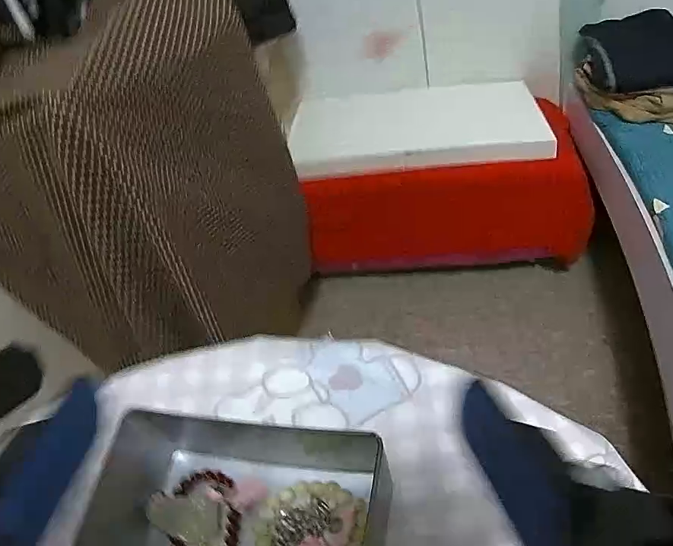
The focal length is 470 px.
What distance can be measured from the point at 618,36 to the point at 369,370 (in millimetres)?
995

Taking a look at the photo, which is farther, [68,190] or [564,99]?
[564,99]

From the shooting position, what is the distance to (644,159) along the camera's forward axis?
0.772 m

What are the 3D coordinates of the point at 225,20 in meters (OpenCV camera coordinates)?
(-0.185, -0.445, 0.724)

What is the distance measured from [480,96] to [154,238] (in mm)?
885

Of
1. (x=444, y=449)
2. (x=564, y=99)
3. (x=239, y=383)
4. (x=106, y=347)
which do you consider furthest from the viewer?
(x=564, y=99)

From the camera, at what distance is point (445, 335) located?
43.60 inches

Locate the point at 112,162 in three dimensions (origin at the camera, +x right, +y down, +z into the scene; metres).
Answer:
(-0.271, -0.135, 0.516)

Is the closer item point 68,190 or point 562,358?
point 68,190

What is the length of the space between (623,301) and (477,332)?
40.5cm

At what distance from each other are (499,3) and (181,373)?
1110 millimetres

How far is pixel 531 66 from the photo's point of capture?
108.5 centimetres

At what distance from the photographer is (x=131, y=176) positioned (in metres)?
0.543

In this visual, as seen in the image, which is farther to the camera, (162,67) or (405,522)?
(162,67)

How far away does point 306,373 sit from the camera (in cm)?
31.1

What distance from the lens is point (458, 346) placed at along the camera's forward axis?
1.082 meters

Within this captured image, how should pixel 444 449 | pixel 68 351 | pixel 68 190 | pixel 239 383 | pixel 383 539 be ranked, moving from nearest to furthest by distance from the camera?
pixel 383 539, pixel 444 449, pixel 239 383, pixel 68 190, pixel 68 351

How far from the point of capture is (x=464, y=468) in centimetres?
24.6

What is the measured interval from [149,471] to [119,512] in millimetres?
36

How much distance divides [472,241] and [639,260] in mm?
429

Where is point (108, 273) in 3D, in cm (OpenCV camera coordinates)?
(-31.9, 0.2, 60.7)

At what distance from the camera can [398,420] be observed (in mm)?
275

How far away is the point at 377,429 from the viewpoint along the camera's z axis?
0.897 ft
